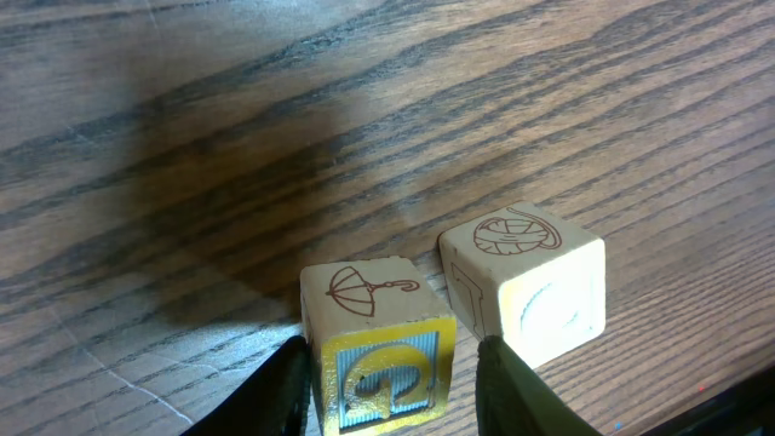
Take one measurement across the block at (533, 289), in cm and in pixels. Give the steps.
Real span ≈ 4.1 cm
Edges: (500, 210), (560, 354)
Span in the image = √((560 - 500)² + (354 - 210)²) = 156 px
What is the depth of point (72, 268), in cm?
8.4
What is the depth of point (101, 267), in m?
0.09
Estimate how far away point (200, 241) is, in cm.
9.1
